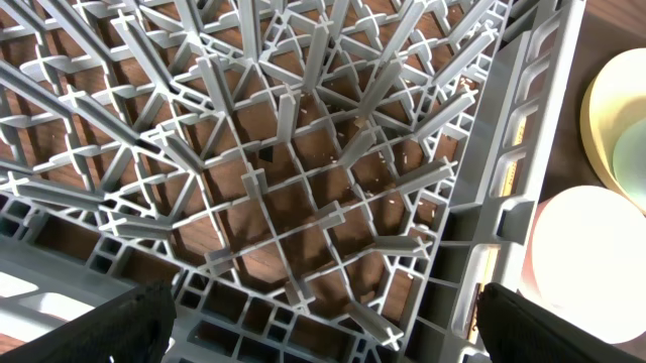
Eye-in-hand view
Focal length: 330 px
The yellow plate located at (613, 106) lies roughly 39.2 centimeters from the fingertips.
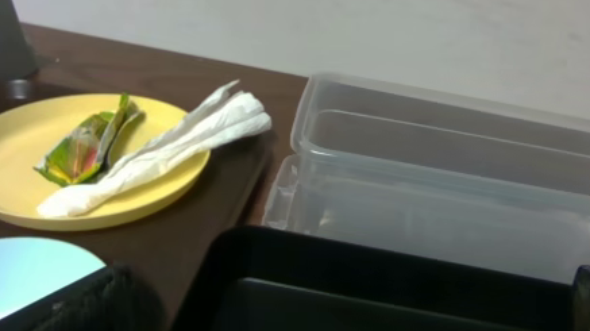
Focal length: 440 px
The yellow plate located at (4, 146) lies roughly 38.8 centimeters from the fingertips.
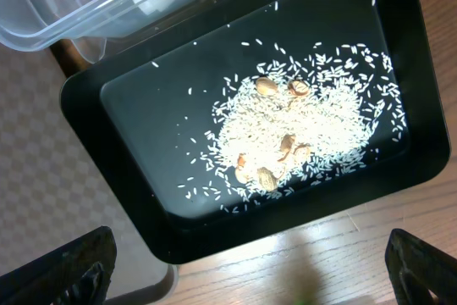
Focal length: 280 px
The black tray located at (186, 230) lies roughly 21.1 centimeters from the fingertips.
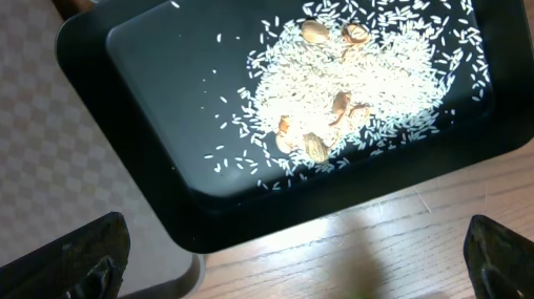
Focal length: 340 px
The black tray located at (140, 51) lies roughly 20.4 centimeters from the fingertips.
